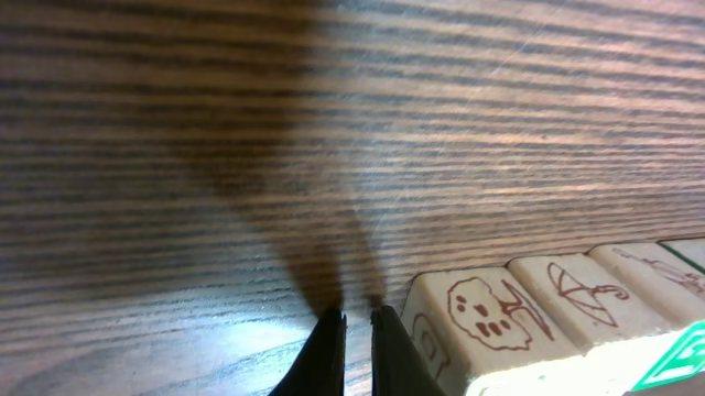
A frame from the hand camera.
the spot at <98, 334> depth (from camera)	7.8 cm.
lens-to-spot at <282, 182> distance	7.0 cm.
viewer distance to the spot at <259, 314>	8.8 cm.
